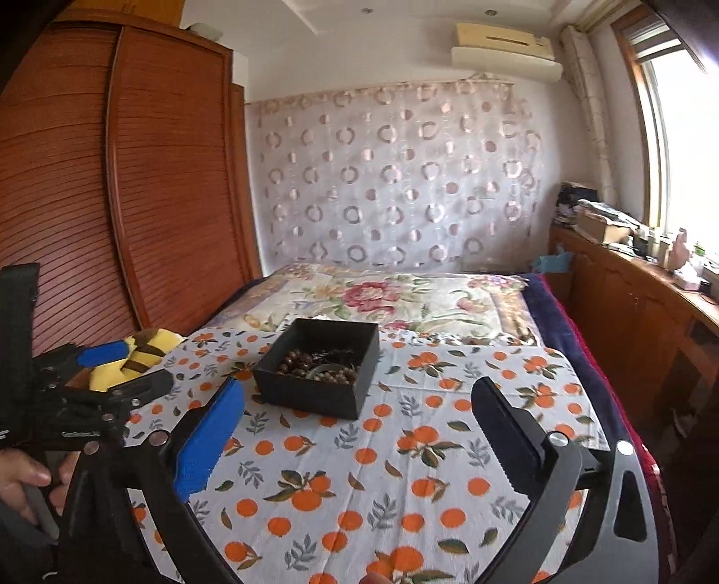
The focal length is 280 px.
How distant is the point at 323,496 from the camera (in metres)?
0.205

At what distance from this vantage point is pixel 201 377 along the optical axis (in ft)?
1.216

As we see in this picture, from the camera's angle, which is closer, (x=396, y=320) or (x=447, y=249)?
(x=396, y=320)

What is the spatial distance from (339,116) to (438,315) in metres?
1.738

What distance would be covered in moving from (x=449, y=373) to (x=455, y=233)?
1878 millimetres

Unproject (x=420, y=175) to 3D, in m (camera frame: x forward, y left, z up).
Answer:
(1.880, -0.463, 0.951)

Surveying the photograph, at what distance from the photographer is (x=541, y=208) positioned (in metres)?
1.717

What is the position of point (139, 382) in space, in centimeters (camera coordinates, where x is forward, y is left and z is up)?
(13.1, 14.0, -5.1)

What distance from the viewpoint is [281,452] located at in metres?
0.253

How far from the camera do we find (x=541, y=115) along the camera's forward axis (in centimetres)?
140.2

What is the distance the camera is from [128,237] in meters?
0.688

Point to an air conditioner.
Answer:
(503,50)

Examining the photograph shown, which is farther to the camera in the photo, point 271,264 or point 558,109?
point 271,264

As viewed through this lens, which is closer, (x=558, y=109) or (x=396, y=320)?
(x=396, y=320)

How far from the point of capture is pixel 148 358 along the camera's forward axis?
0.538 m

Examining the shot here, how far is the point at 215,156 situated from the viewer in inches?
42.36

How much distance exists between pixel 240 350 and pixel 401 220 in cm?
185.2

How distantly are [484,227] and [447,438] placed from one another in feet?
6.578
